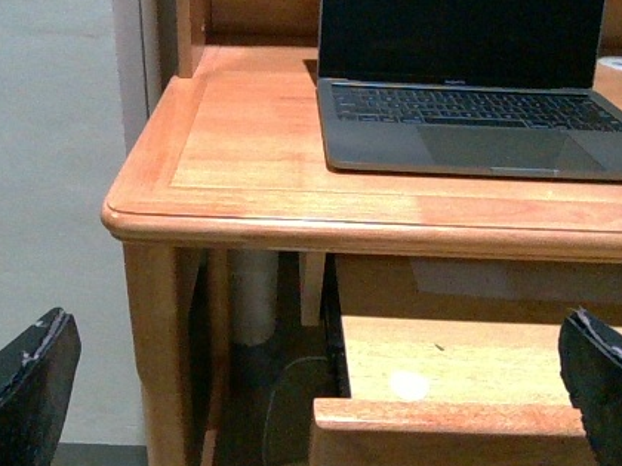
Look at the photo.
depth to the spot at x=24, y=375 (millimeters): 79
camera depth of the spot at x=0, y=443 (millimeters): 74
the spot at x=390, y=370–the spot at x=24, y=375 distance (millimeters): 303
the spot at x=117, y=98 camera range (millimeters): 644
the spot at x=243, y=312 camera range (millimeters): 1068
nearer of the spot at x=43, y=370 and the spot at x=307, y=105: spot at x=43, y=370
